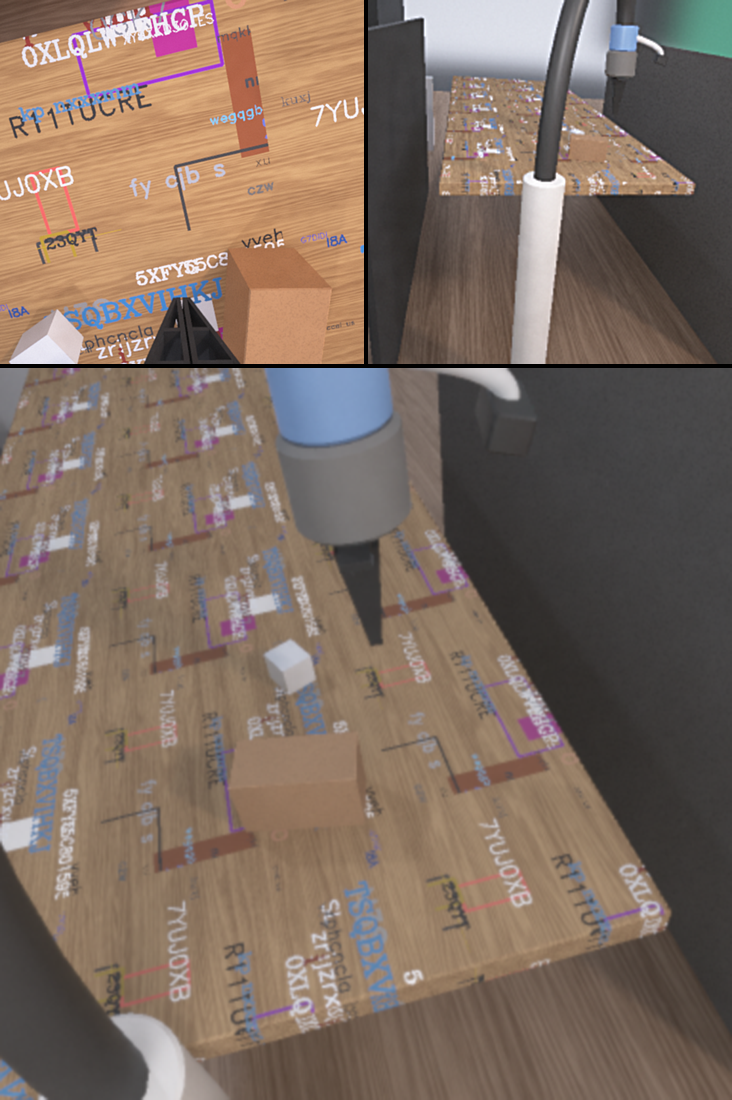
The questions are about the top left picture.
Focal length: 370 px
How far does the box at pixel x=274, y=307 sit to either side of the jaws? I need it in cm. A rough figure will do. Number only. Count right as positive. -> 6
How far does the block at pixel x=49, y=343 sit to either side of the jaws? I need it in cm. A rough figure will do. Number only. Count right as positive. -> -8
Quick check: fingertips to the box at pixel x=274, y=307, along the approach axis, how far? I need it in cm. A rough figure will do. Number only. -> 5
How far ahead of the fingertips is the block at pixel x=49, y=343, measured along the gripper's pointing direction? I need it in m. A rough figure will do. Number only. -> 0.07
